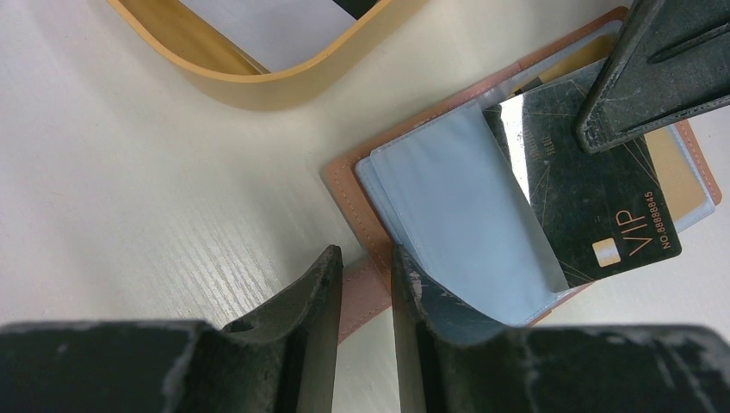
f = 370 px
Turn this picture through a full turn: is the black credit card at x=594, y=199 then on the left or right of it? Right.
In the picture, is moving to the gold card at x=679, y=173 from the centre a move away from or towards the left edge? Away from.
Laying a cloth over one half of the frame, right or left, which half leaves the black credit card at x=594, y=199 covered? Right.
